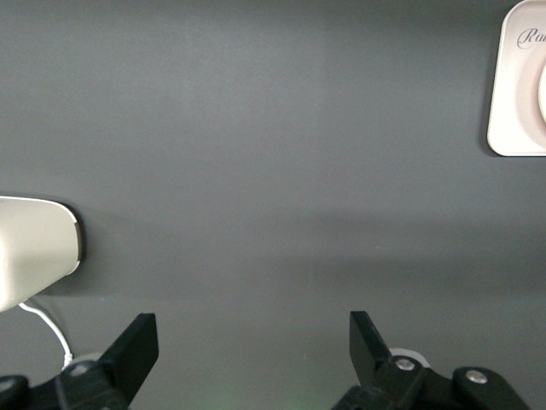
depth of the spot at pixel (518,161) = 52.9 cm
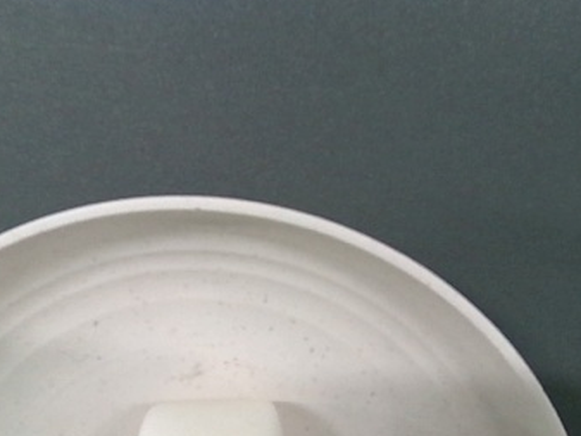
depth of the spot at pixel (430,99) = 17.9 cm
